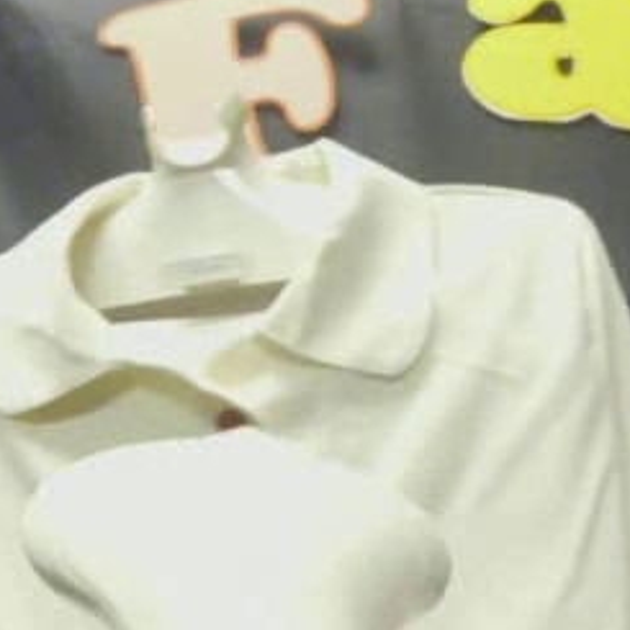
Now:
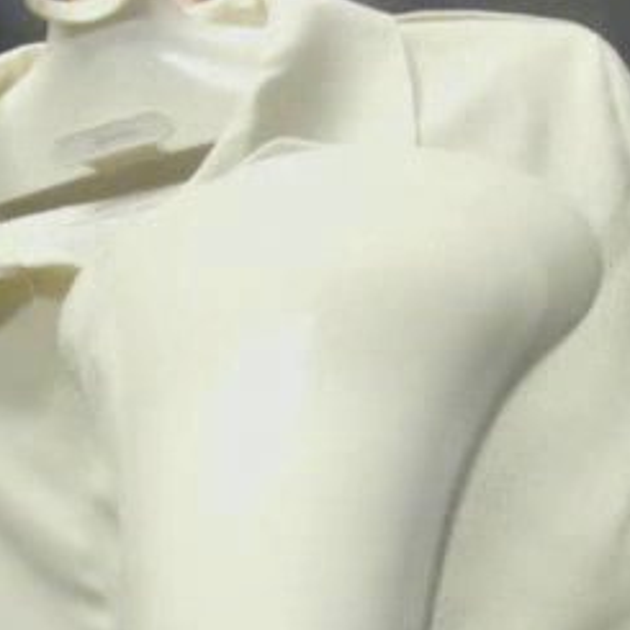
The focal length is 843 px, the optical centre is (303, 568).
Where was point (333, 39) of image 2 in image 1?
[378, 210]
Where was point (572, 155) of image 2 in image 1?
[547, 317]
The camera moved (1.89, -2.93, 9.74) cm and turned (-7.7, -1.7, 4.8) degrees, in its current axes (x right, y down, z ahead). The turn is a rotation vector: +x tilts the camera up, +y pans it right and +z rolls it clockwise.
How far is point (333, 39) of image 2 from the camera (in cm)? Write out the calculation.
Match in image 1: (378, 210)
Lens distortion: too large to triangulate
Estimated depth ~ 26.8 cm
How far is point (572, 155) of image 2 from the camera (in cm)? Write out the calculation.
Match in image 1: (547, 317)
Lens distortion: too large to triangulate
Estimated depth ~ 26.6 cm
